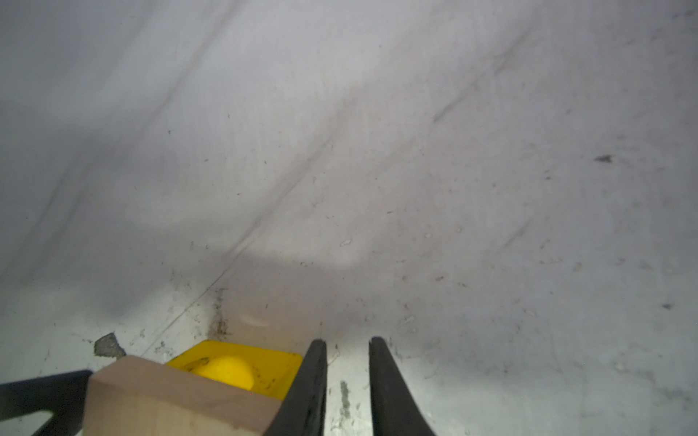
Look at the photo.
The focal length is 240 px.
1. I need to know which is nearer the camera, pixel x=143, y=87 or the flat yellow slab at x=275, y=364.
The flat yellow slab at x=275, y=364.
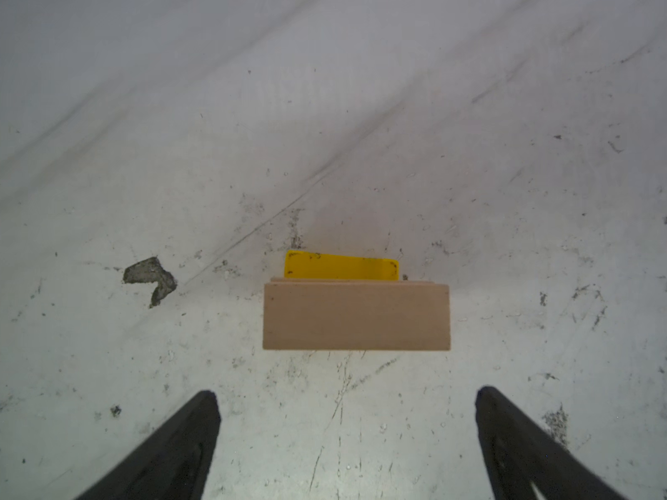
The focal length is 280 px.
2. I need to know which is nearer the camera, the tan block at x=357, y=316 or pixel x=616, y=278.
The tan block at x=357, y=316.
